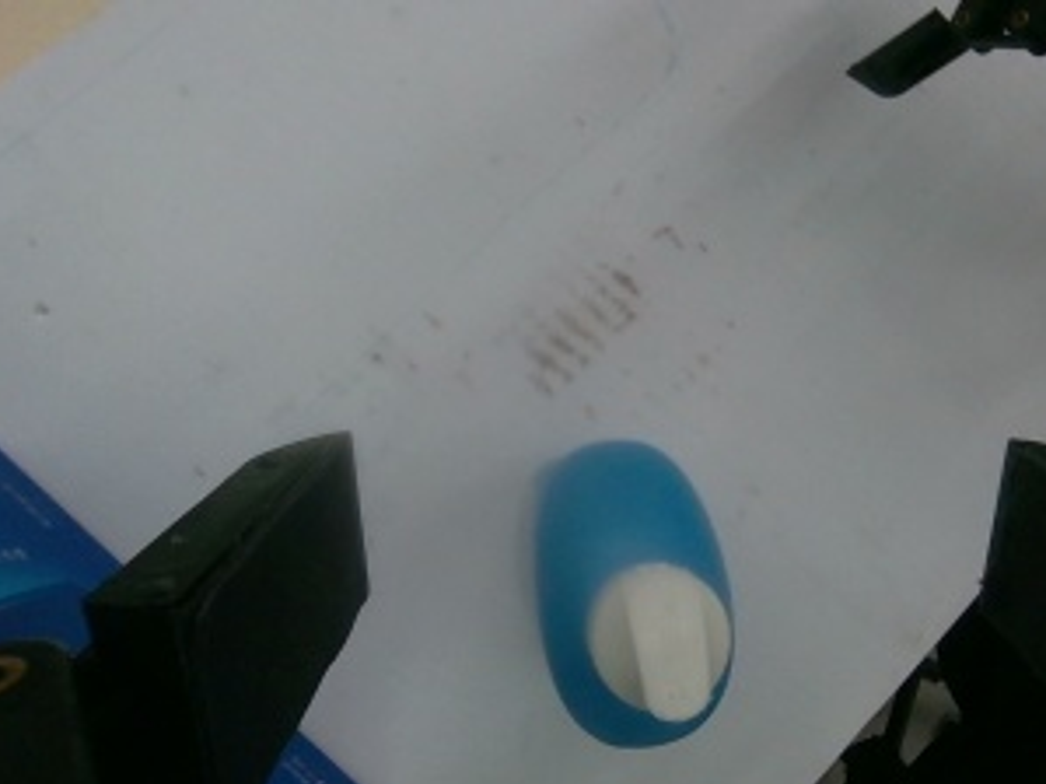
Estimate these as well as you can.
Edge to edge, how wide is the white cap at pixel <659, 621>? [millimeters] roughly 33 mm
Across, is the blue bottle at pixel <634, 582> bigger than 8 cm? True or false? false
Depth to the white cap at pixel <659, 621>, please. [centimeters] roughly 16.9 cm
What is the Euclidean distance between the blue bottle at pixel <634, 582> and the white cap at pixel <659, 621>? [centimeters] roughly 1.2 cm
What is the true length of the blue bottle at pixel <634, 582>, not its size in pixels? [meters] roughly 0.082 m
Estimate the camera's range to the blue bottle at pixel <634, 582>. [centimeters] roughly 17.8 cm
